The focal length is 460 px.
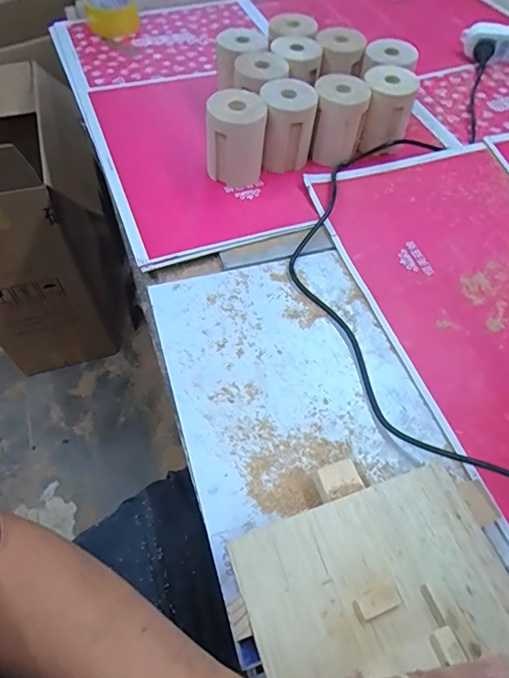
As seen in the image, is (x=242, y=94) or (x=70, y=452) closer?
(x=242, y=94)

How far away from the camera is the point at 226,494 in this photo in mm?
430

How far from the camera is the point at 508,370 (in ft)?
1.71

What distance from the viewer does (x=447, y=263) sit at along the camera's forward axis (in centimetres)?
60.5

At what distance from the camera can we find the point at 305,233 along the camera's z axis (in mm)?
614

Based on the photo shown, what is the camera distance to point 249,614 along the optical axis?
1.143 ft

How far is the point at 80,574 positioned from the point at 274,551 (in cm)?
15.4

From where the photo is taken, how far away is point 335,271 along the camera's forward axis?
1.932ft

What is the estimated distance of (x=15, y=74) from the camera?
41.33 inches

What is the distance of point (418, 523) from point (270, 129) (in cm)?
50.7

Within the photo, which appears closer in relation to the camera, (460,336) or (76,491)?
(460,336)

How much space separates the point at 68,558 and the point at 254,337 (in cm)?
30.0

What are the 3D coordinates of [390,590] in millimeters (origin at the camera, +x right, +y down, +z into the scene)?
(107, 197, 359)

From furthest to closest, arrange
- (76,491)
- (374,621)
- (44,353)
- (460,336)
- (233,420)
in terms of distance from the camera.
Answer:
(44,353)
(76,491)
(460,336)
(233,420)
(374,621)

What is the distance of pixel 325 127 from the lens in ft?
2.15

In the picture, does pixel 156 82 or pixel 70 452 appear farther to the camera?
pixel 70 452

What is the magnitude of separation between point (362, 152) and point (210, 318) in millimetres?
370

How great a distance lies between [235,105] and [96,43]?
1.467 feet

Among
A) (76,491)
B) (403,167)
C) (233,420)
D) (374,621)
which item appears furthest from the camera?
(76,491)

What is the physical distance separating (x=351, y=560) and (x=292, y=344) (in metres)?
0.23

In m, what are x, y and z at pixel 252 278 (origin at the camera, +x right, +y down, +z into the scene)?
(-0.002, -0.076, 0.572)

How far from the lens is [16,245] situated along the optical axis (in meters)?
0.93

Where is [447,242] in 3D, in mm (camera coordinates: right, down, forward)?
(264, -131, 625)
